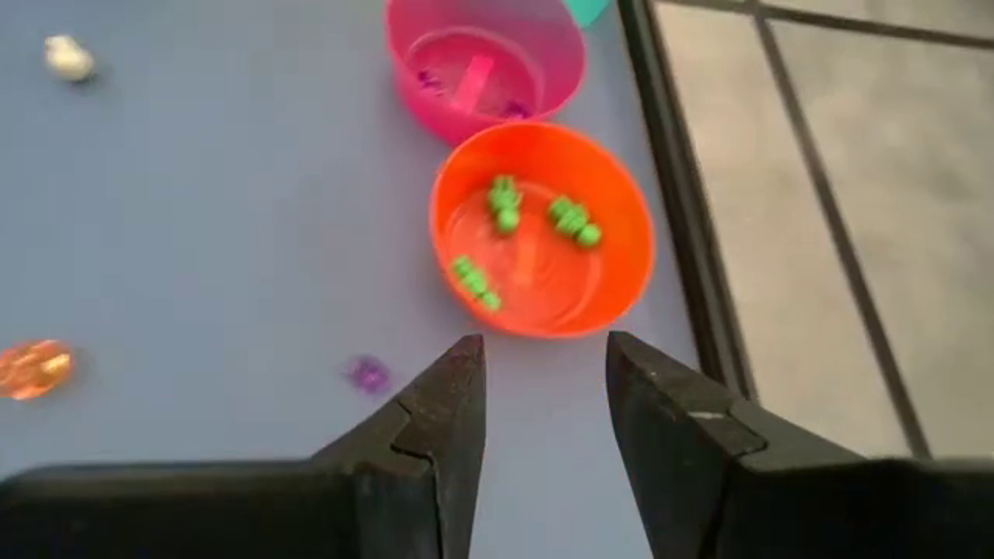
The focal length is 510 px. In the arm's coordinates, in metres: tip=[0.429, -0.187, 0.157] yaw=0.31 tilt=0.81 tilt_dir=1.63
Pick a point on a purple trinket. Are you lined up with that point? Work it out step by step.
Purple trinket: pixel (368, 373)
Going straight down, the gripper lands at: (435, 440)
Offset right in the picture ≈ -0.035 m
Offset up in the picture ≈ 0.030 m
Picture right, in the arm's axes = (cos(yaw), sin(yaw)) = (cos(0.31), sin(0.31)) = (0.952, 0.305)
Picture up, in the arm's axes = (-sin(yaw), cos(yaw)) = (-0.305, 0.952)
Move = offset right · picture right + offset up · picture up = -0.035 · (0.952, 0.305) + 0.030 · (-0.305, 0.952) = (-0.042, 0.018) m
Goal = tip + move = (0.429, -0.187) + (-0.042, 0.018) = (0.387, -0.169) m
Length of the move = √((-0.042)² + 0.018²) = 0.046 m
Lined up (within 0.02 m)? 0.046 ≥ 0.02, so no
